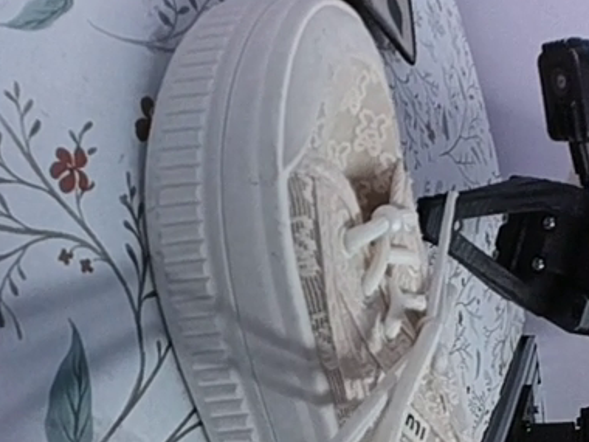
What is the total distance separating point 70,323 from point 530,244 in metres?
0.210

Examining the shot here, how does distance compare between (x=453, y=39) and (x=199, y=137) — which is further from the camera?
(x=453, y=39)

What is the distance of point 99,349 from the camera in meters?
0.126

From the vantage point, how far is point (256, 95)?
13.3 cm

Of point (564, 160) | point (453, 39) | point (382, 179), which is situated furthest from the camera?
point (564, 160)

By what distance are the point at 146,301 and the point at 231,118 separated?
0.055 m

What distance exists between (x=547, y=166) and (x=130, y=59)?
0.590 m

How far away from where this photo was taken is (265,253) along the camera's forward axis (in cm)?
12.8

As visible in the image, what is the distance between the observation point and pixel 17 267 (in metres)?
0.110

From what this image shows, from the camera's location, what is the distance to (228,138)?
13.2 cm

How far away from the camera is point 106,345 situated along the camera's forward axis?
12.7cm

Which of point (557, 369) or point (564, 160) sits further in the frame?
point (557, 369)

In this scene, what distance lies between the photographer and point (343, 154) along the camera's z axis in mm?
178

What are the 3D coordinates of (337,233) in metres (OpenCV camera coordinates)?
(0.011, 0.003, 0.137)

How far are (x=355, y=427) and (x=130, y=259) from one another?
7.4cm

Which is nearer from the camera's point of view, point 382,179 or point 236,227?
point 236,227

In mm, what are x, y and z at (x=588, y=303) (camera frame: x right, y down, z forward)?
(136, 37, 218)

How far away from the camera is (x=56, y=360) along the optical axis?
0.114m

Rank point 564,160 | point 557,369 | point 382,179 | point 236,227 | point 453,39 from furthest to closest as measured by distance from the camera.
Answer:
point 557,369
point 564,160
point 453,39
point 382,179
point 236,227

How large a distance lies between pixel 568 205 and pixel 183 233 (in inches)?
7.39

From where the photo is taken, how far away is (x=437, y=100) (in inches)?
16.72

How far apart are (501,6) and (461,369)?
18.46 inches

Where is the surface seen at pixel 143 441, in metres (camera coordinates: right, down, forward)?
(-0.041, 0.059, 0.130)
